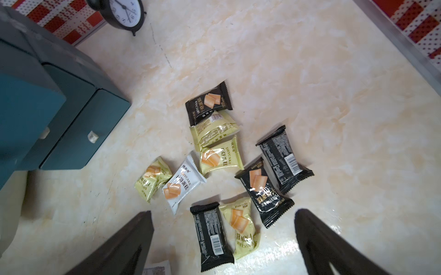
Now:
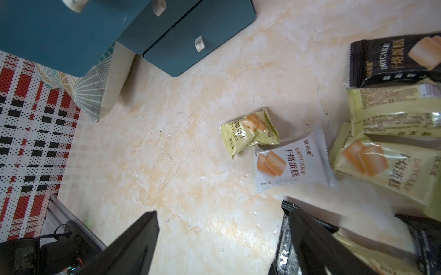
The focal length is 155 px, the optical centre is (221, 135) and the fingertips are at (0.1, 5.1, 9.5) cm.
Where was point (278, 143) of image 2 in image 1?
[172, 175]
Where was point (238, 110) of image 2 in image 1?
[143, 167]
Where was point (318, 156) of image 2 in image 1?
[192, 170]
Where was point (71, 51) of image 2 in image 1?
out of view
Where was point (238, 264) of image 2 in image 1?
out of view
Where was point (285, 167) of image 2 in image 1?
[180, 187]
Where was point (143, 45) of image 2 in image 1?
[37, 161]
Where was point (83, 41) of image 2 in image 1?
out of view
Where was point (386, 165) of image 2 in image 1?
[219, 156]
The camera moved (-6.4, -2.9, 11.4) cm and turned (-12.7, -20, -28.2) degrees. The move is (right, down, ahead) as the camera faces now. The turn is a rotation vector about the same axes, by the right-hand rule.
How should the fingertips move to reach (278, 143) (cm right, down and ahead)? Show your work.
Match in image 1: (172, 175)
Lens distortion: small
Without the rotation = (172, 175) rotated by (12.7, 20, 28.2) degrees = (222, 127)
Shift in x = 222 - 278 = -56 px
Pixels from centre = 222 - 221 = 1 px
Depth = (focal length * move right - pixels from centre * move ahead) / shift = (155 * (-6.4) - 1 * 11.4) / (-56) = (-992 - 11.4) / (-56) = -1003.4 / (-56) = 17.9 cm
Right of the camera = (x - centre x) * depth / focal length = (278 - 221) * 17.9 / 155 = 6.6 cm
Down from the camera = (y - centre y) * depth / focal length = (143 - 135) * 17.9 / 155 = 0.9 cm
Offset = (right, down, depth) - fingertips = (6.6, 0.9, 17.9) - (0.1, 5.1, 9.5) = (6.5, -4.2, 8.4) cm
Between the fingers? no
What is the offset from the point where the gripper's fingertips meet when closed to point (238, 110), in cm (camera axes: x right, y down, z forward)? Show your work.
Match in image 1: (143, 167)
Lens distortion: small
Without the rotation = (143, 167) rotated by (12.7, 20, 28.2) degrees = (204, 108)
Shift in x = 204 - 238 = -34 px
Pixels from centre = 204 - 221 = -17 px
Depth = (focal length * move right - pixels from centre * move ahead) / shift = (155 * (-6.4) - (-17) * 11.4) / (-34) = (-992 - (-193.8)) / (-34) = -798.2 / (-34) = 23.5 cm
Right of the camera: about 2.5 cm
Down from the camera: about -3.6 cm
Offset = (right, down, depth) - fingertips = (2.5, -3.6, 23.5) - (0.1, 5.1, 9.5) = (2.4, -8.7, 14.0) cm
Between the fingers? no
